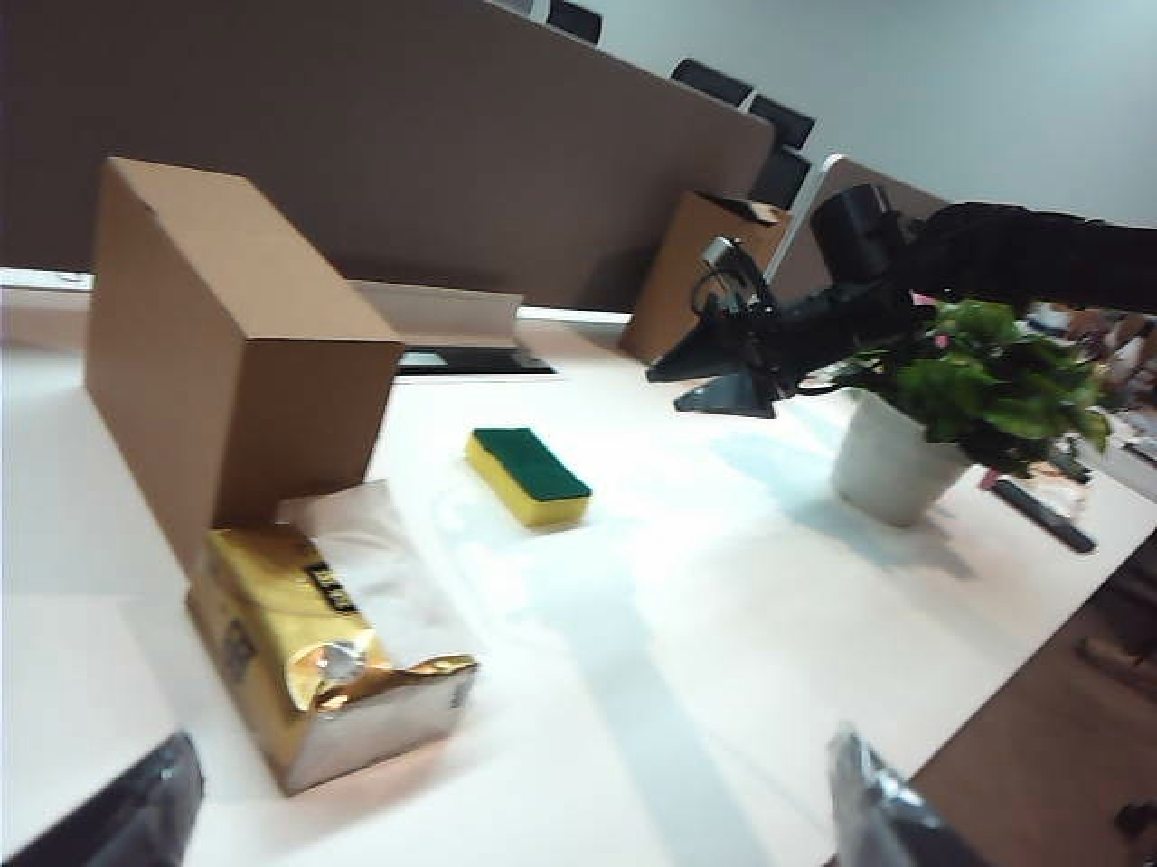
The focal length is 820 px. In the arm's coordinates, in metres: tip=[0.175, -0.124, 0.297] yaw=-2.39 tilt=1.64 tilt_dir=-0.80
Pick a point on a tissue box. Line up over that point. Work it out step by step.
Tissue box: pixel (328, 705)
Spot straight below the gripper: below the picture
Gap right in the picture ~ -0.046 m
Gap up in the picture ~ 0.223 m
Picture right, in the arm's axes = (cos(yaw), sin(yaw)) = (cos(-2.39), sin(-2.39)) = (-0.731, -0.683)
Picture up, in the arm's axes = (-sin(yaw), cos(yaw)) = (0.683, -0.731)
Move = gap right * picture right + gap up * picture up = -0.046 * (-0.731, -0.683) + 0.223 * (0.683, -0.731) = (0.186, -0.132) m
Goal = tip + move = (0.175, -0.124) + (0.186, -0.132) = (0.361, -0.256) m
Length of the move = sqrt(0.186**2 + (-0.132)**2) = 0.228 m
Lined up before moving (within 0.02 m)? 0.228 >= 0.02, so no
